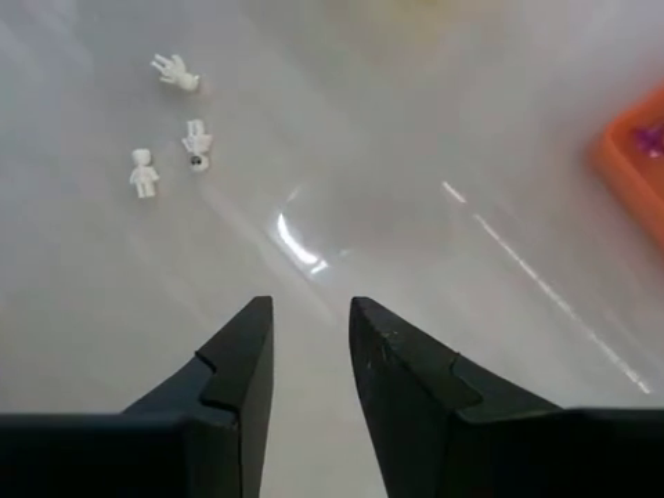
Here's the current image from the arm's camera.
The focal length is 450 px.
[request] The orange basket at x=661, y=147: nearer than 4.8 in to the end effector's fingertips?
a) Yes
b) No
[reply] b)
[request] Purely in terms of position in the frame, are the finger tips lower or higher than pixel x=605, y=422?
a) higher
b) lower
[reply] a)
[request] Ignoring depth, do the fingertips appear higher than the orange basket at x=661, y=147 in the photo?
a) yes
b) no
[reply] b)
